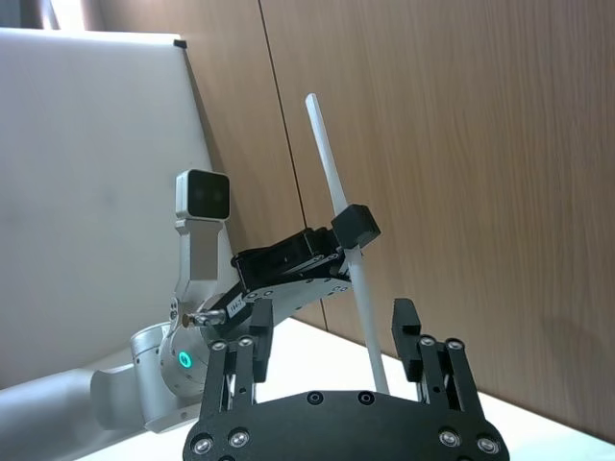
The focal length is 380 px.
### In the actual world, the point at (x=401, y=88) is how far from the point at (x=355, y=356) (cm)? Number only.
43.6

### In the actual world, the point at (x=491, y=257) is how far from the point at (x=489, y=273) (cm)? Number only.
2.0

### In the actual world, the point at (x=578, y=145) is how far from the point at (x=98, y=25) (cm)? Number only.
167.6

